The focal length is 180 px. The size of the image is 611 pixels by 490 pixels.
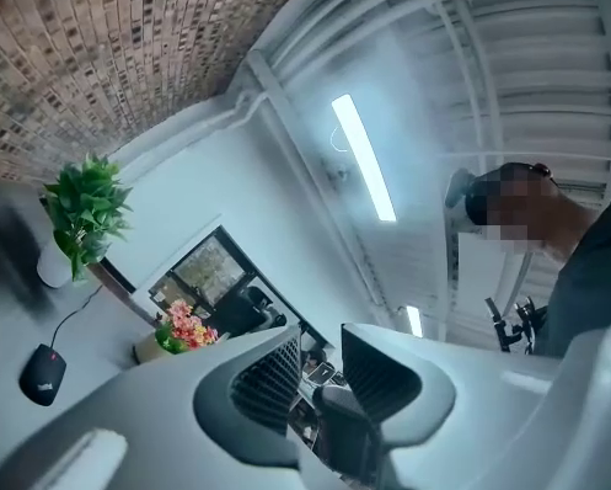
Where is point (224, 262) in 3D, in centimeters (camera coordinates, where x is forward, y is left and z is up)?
(248.2, 112.5, -24.9)

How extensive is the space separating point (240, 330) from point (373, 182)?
190.4cm

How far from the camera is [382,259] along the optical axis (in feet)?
9.89

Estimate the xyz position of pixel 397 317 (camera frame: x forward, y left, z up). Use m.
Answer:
(3.837, -2.102, -1.678)

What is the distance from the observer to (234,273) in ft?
8.52

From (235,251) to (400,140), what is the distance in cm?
243.5

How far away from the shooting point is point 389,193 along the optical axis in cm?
153.5

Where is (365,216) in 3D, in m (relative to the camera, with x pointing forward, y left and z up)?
(2.624, -0.885, 0.427)

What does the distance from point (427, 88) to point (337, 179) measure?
158.1 centimetres

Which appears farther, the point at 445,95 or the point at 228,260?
the point at 228,260

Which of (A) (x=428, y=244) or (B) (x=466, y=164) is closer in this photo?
(B) (x=466, y=164)

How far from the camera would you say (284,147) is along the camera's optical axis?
2029mm

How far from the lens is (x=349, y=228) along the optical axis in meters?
2.74

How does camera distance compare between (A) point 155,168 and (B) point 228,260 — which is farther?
(B) point 228,260

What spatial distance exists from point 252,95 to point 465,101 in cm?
203.6

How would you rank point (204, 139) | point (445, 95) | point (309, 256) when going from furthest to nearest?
point (309, 256)
point (204, 139)
point (445, 95)

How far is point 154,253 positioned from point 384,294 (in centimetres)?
405.1

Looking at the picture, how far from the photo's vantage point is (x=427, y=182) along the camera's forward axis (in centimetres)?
165.3

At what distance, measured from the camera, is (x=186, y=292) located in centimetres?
214.3

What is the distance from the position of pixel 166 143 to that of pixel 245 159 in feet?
3.18

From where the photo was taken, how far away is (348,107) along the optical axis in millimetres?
1190

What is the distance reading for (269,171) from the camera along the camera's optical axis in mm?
2480

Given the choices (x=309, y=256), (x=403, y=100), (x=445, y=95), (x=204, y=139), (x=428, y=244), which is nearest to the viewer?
(x=445, y=95)
